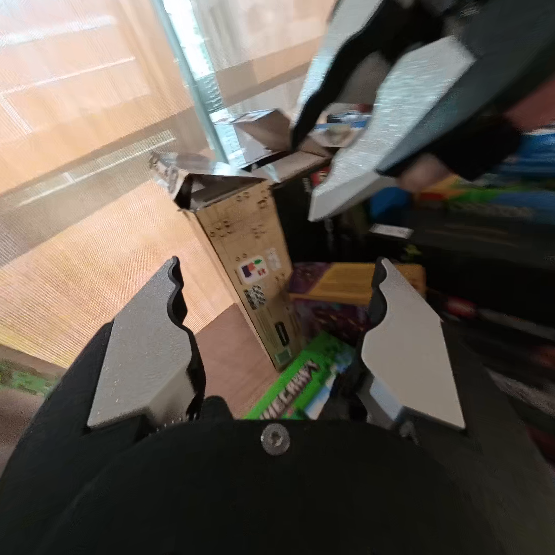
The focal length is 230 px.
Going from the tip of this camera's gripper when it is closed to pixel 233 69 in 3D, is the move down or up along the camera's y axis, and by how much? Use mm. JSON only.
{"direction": "up", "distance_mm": 354}

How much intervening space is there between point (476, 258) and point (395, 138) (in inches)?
6.84

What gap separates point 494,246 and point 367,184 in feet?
0.571

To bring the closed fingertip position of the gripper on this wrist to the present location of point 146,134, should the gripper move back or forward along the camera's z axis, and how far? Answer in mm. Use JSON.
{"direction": "forward", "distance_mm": 211}

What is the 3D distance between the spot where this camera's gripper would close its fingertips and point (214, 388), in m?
0.323

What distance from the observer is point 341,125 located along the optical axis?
259mm

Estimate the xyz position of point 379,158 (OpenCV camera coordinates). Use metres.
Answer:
(0.042, -0.049, 0.096)

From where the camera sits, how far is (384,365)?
6.8 centimetres

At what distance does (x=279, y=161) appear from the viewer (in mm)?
289

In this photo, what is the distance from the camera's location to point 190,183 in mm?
199

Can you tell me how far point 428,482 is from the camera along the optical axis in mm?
43

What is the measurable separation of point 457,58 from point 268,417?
0.279 m

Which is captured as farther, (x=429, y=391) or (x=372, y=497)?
(x=429, y=391)

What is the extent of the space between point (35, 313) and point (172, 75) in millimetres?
406

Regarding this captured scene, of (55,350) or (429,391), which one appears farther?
(55,350)

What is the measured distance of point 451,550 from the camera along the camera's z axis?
0.036 metres

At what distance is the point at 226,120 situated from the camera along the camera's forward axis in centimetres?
43.7

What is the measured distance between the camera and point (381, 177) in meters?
0.101

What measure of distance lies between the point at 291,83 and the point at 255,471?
2.108 ft

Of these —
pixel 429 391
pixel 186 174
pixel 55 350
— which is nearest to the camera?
pixel 429 391

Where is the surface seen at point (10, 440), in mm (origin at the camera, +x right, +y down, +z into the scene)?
(-237, 145, 206)

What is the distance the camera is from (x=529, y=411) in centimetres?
18.4

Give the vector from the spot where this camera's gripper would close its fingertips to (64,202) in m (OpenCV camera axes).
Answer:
(-0.291, -0.087, 0.165)

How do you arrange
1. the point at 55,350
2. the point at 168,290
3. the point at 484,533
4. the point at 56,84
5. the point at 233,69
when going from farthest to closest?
the point at 233,69
the point at 55,350
the point at 56,84
the point at 168,290
the point at 484,533

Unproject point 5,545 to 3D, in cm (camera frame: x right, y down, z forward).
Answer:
(-4.6, 4.5, 4.0)

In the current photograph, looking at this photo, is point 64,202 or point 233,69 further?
point 233,69

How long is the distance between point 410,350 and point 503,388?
7.64 inches
